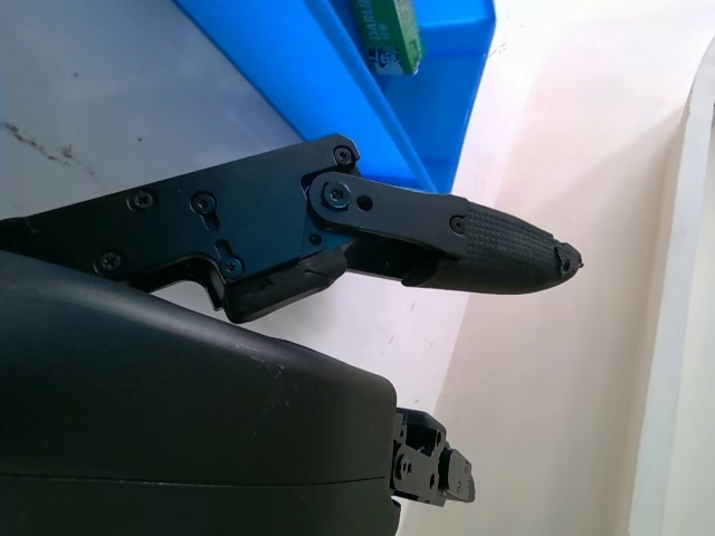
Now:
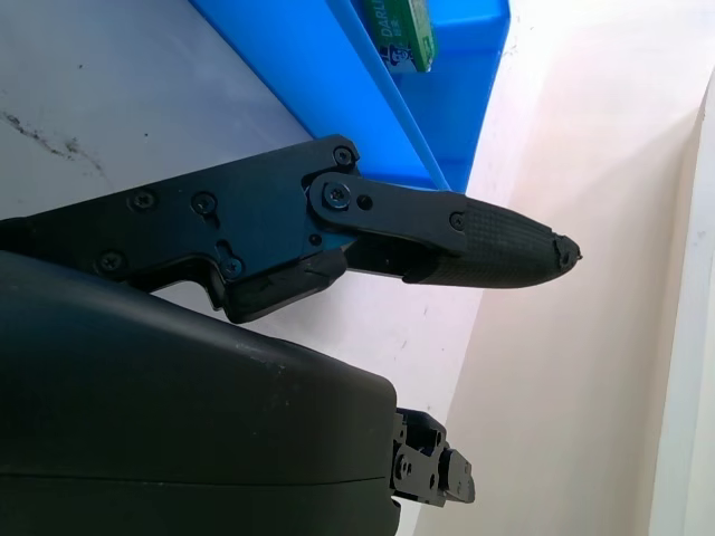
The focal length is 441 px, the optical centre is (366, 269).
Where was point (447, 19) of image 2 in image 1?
[434, 21]
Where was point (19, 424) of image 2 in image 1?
on the gripper
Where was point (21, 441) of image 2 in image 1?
on the gripper
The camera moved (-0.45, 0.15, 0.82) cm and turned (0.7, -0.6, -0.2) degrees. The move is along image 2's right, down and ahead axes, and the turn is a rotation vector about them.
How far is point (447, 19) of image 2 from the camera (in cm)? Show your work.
In image 1: (434, 21)
Lens distortion: small
Without the rotation = (434, 21) rotated by (-0.7, 0.6, 0.2) degrees = (439, 28)
Parallax in y = 28 - 19 = 9 px, too small to triangulate
Depth by eye ≈ 31.6 cm
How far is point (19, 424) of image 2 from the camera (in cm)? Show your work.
In image 1: it moves with the camera, so can't triangulate
Depth by eye ≈ 4.5 cm
